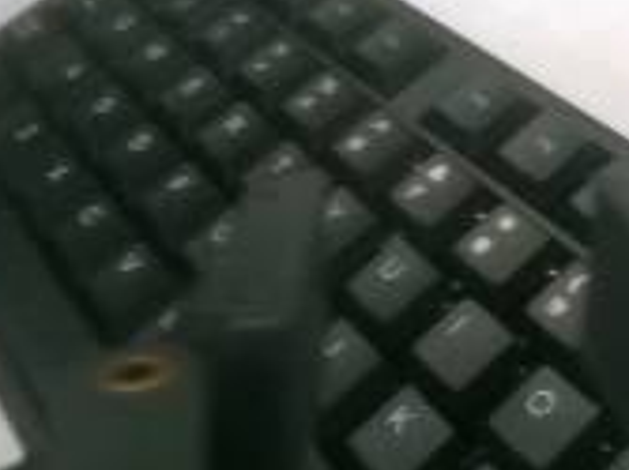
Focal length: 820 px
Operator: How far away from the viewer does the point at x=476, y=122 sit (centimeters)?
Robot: 16.8cm.
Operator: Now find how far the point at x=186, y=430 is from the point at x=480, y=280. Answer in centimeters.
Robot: 9.6cm.
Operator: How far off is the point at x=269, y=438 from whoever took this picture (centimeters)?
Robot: 7.6cm.
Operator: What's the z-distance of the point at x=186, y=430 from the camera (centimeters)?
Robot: 6.4cm.
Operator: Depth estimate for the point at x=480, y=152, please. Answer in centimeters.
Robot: 16.8cm.
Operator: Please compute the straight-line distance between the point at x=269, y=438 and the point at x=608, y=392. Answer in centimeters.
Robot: 4.1cm.
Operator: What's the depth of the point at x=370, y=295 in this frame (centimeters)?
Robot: 15.5cm.
